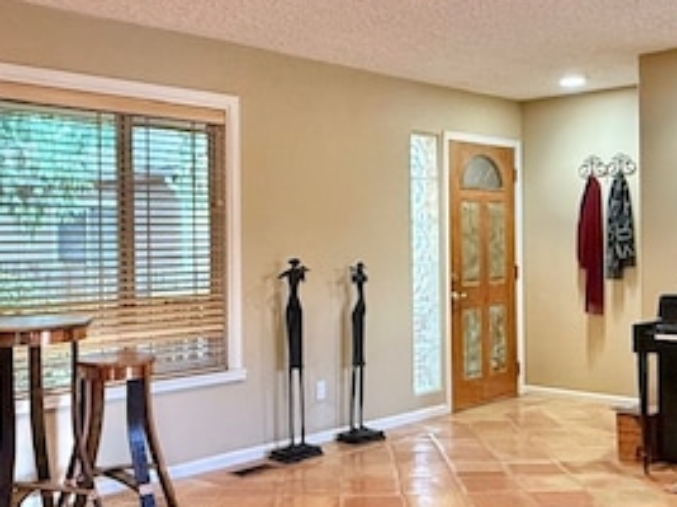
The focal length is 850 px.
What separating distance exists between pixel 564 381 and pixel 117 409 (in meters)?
3.77

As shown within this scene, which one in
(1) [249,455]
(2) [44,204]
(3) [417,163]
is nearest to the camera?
(2) [44,204]

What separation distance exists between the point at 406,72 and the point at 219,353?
90.0 inches

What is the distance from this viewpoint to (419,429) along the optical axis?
5.76 m

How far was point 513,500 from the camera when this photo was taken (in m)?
4.11

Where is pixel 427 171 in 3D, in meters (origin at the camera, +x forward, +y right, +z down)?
(6.20, 0.65, -0.61)

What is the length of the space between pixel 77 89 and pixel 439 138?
286cm

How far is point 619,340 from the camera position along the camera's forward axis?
6.36 m

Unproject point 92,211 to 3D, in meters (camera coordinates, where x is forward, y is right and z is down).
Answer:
(4.35, -1.26, -0.21)

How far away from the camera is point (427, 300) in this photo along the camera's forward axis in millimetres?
6229

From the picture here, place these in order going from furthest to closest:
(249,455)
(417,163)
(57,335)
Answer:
(417,163)
(249,455)
(57,335)

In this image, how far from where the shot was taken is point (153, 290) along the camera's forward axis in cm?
460

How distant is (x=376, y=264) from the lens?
5.74 metres

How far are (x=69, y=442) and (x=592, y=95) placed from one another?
453cm

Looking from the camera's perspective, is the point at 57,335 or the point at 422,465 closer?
the point at 57,335

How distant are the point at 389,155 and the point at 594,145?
68.6 inches

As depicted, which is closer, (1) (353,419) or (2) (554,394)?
(1) (353,419)

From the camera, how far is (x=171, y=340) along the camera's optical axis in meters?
4.69

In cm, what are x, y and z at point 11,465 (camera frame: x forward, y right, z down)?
(328, -126, 82)

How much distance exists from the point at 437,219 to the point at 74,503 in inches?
130

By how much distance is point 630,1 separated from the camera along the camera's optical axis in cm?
408

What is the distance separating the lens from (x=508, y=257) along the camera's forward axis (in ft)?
22.5

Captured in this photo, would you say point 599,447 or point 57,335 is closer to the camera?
point 57,335
